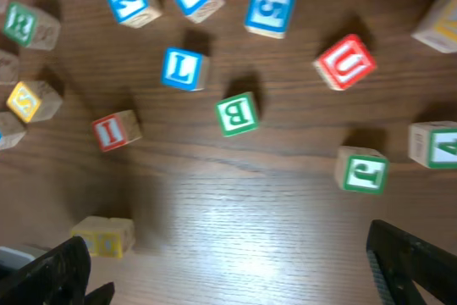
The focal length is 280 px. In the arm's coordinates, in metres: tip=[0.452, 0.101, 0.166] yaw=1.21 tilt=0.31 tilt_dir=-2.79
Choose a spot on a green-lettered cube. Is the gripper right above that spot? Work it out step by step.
Green-lettered cube: pixel (443, 141)
Where the gripper would land: (256, 153)
Offset right in the image: about 0.138 m
Offset up in the image: about 0.022 m
Image right, in the arm's axes = (cos(yaw), sin(yaw)) = (cos(1.21), sin(1.21)) = (0.353, 0.936)
Image up, in the arm's axes = (-sin(yaw), cos(yaw)) = (-0.936, 0.353)
Move = offset right * image right + offset up * image up = 0.138 * (0.353, 0.936) + 0.022 * (-0.936, 0.353) = (0.028, 0.137) m
New position = tip + move = (0.452, 0.101) + (0.028, 0.137) = (0.480, 0.238) m
Distance to move = sqrt(0.028^2 + 0.137^2) = 0.140 m
Lined up (within 0.02 m)? 0.140 >= 0.02, so no
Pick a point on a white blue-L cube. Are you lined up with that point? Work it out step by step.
White blue-L cube: pixel (185, 66)
Where the gripper would land: (256, 153)
Offset right in the image: about -0.058 m
Offset up in the image: about 0.077 m
Image right, in the arm's axes = (cos(yaw), sin(yaw)) = (cos(1.21), sin(1.21)) = (0.353, 0.936)
Image up, in the arm's axes = (-sin(yaw), cos(yaw)) = (-0.936, 0.353)
Move = offset right * image right + offset up * image up = -0.058 * (0.353, 0.936) + 0.077 * (-0.936, 0.353) = (-0.093, -0.027) m
New position = tip + move = (0.452, 0.101) + (-0.093, -0.027) = (0.359, 0.074) m
Distance to move = sqrt((-0.093)^2 + (-0.027)^2) = 0.097 m
Lined up (within 0.02 m)? 0.097 >= 0.02, so no
